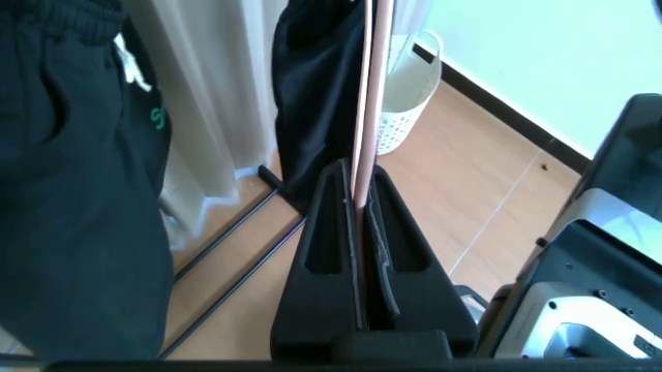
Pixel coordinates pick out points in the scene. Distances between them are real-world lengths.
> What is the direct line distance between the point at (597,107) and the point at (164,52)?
151 cm
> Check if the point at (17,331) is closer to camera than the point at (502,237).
yep
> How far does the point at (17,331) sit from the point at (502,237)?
139 cm
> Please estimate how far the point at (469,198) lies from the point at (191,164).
106 cm
